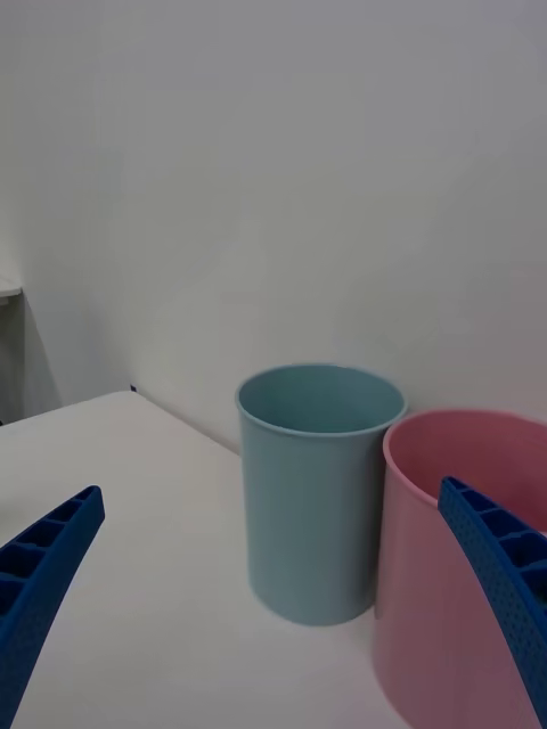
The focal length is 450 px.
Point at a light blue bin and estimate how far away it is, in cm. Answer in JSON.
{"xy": [308, 501], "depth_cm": 38.4}
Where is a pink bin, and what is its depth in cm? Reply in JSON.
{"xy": [416, 570], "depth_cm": 31.1}
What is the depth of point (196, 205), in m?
0.651
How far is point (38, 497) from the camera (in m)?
0.633
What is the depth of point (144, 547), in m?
0.542
